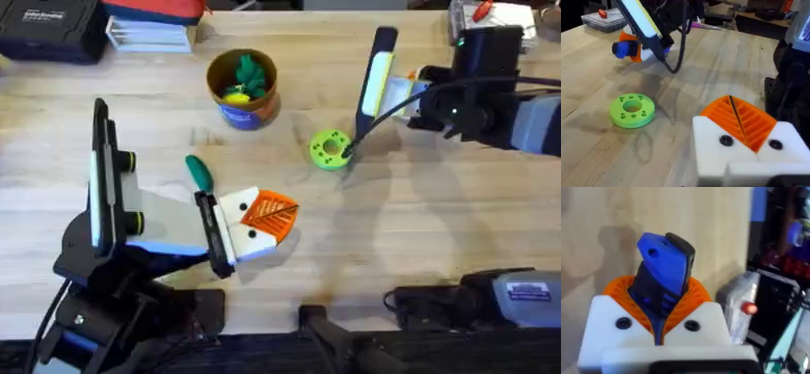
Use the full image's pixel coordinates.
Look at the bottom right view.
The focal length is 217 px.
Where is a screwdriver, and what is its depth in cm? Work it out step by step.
Pixel: (664, 273)
Edges: (633, 282), (685, 293)
Span in pixels = √((685 − 633)² + (293 − 282)²) = 53 px
True span ≈ 4.1 cm
Distance = focal length × true span / span in pixels = 217 × 4.1 / 53 = 16.8 cm
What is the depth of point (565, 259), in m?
0.18
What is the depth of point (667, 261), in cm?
15.7
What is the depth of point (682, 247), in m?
0.16
